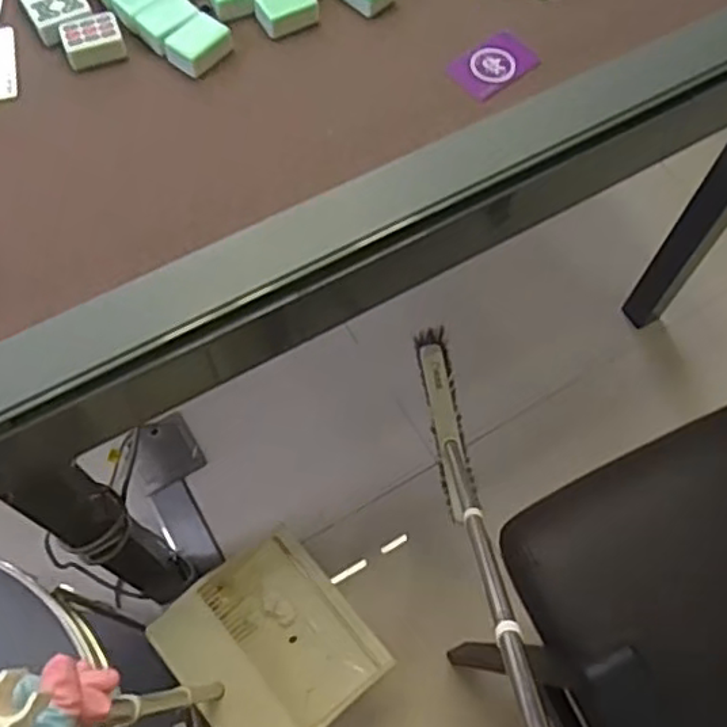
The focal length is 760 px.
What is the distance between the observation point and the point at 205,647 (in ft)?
3.306

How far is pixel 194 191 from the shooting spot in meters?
0.692

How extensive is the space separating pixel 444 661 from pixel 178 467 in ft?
1.903

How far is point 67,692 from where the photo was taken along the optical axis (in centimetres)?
42.4

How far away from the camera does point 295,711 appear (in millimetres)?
1051

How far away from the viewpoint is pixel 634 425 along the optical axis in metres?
1.445

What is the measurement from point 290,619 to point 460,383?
619 mm

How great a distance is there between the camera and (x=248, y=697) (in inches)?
38.77

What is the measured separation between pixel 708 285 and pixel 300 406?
82.7 cm

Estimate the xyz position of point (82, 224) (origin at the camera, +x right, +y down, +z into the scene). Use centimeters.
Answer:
(-24.6, -12.1, 66.4)

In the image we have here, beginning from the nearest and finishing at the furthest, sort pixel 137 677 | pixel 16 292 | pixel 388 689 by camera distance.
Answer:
pixel 16 292 < pixel 137 677 < pixel 388 689

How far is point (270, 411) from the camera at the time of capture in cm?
148.5

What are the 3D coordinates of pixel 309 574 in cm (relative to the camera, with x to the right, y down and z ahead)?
(-8.0, 31.3, 112.9)

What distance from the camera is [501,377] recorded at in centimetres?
152.4

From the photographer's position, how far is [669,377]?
4.788 ft

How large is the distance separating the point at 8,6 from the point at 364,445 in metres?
0.971

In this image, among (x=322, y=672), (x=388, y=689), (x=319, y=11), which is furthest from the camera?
(x=388, y=689)

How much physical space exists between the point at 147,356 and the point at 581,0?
58.4 cm

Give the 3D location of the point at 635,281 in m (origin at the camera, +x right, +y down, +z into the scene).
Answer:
(0.531, -0.160, 1.485)

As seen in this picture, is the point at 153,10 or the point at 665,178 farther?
the point at 665,178

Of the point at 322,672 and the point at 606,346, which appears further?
the point at 606,346

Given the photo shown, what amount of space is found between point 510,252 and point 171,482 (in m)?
0.799

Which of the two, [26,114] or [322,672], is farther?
[322,672]
